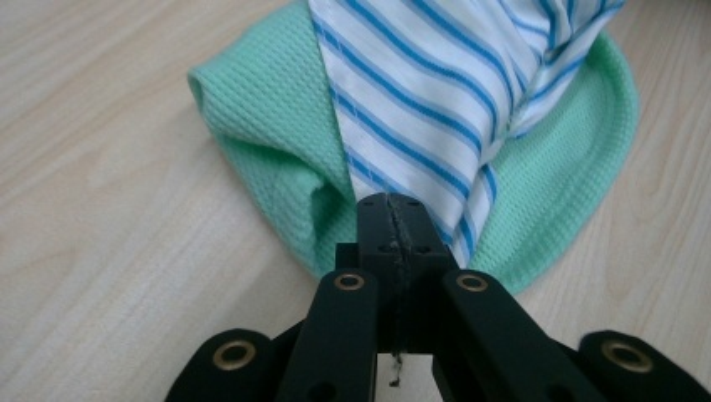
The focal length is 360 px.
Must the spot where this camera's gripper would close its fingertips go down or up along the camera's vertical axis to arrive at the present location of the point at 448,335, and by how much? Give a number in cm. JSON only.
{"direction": "down", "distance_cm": 1.9}

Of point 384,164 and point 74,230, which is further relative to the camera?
point 74,230

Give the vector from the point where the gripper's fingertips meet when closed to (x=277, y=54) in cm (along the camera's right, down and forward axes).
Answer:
(-3.5, -5.3, 0.2)

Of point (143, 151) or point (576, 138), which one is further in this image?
point (576, 138)

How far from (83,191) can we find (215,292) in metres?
0.060

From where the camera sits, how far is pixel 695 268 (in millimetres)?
146

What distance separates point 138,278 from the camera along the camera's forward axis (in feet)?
0.389

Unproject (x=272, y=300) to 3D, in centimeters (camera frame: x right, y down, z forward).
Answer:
(-2.7, 3.4, 12.1)

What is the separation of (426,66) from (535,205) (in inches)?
3.09

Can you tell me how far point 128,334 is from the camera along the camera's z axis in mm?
112

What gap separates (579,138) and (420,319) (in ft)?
0.435

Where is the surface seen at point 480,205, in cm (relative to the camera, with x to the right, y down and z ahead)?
(3.9, 0.2, 11.1)

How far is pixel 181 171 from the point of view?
0.133 m

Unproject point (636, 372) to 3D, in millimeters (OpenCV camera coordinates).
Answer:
(41, 25, 53)

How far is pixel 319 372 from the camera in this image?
0.049m

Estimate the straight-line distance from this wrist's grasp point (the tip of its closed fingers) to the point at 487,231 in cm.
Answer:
4.8

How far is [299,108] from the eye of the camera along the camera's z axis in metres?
0.103

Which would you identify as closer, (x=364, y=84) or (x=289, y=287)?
(x=364, y=84)

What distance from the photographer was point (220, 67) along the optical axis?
11.0 centimetres

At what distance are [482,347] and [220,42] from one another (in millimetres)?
156

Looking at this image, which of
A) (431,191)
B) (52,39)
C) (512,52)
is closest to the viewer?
(431,191)

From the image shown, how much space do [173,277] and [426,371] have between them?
0.085m

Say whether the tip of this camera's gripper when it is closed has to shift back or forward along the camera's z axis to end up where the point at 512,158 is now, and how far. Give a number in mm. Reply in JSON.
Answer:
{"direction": "forward", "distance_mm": 40}

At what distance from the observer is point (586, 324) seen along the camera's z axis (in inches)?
5.21

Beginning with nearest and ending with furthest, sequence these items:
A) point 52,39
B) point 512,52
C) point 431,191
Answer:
point 431,191 < point 512,52 < point 52,39

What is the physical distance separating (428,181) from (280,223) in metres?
0.042

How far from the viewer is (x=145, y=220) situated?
0.125 metres
